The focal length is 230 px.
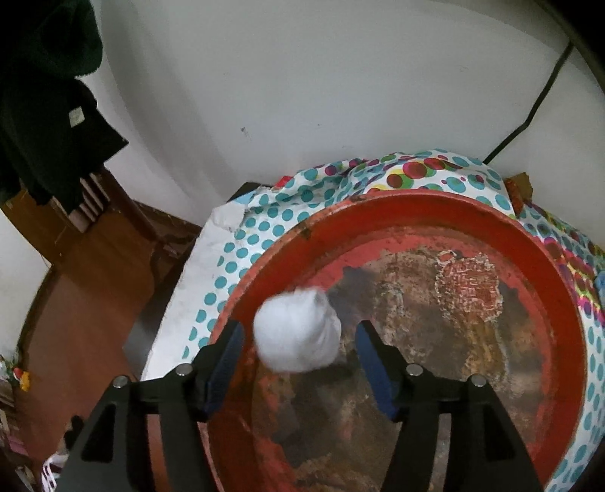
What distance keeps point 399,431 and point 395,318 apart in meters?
0.09

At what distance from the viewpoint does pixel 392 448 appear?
111 millimetres

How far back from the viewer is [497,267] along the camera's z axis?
0.17 m

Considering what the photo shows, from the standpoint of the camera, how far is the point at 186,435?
0.04 meters

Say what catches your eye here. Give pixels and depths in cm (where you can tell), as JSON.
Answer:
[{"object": "white sock", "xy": [297, 329], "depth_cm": 12.6}, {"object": "red tray", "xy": [544, 273]}]

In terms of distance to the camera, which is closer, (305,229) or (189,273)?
(305,229)

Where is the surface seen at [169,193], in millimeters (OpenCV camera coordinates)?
(-592, -308, 920)

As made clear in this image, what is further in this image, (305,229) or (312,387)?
(305,229)

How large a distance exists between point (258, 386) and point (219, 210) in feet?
1.32

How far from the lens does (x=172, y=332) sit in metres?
0.35

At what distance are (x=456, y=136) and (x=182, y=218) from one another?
1191mm

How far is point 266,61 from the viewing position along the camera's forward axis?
10.57 inches

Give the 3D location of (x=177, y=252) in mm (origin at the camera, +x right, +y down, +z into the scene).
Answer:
(-495, -36, 860)

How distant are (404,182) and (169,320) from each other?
1.385 ft

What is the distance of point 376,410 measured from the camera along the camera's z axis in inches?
5.16

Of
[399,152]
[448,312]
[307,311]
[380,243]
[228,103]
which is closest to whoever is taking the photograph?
[307,311]

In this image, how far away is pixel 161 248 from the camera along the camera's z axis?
829 millimetres

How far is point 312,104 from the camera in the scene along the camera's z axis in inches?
12.22
